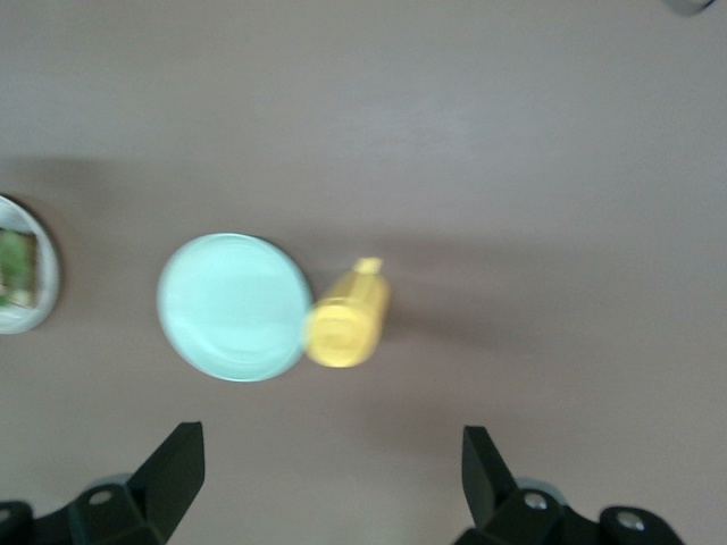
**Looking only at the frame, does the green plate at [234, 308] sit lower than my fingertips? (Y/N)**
N.

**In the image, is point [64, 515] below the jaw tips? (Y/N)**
Y.

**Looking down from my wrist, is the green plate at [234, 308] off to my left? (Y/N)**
Y

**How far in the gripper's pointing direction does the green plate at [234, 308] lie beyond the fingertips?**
The green plate at [234, 308] is 41.7 centimeters ahead.

